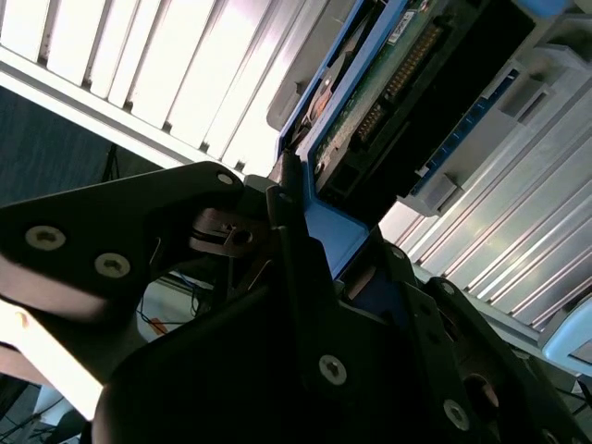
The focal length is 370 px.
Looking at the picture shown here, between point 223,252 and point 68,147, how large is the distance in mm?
1364

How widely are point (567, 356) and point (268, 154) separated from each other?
0.446 meters

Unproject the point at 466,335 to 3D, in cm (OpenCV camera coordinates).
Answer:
(5.0, 3.4, 10.6)

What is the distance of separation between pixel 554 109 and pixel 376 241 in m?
0.321

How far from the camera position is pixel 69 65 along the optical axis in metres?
0.326

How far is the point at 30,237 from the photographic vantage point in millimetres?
66

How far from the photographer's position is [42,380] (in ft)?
0.258

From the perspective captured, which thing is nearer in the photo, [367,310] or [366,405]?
[366,405]

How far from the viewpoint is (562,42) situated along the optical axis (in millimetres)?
295

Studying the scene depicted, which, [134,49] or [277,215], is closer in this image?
[277,215]

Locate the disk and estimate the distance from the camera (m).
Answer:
[388,92], 0.110 m

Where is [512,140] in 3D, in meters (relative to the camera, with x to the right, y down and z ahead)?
(0.214, -0.078, 0.356)

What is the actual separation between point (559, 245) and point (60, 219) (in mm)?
494

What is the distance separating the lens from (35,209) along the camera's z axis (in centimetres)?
7.1

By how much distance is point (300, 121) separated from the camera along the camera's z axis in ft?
0.735

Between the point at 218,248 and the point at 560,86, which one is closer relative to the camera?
the point at 218,248

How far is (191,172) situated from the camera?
0.342 feet

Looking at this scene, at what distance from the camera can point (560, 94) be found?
0.334 metres
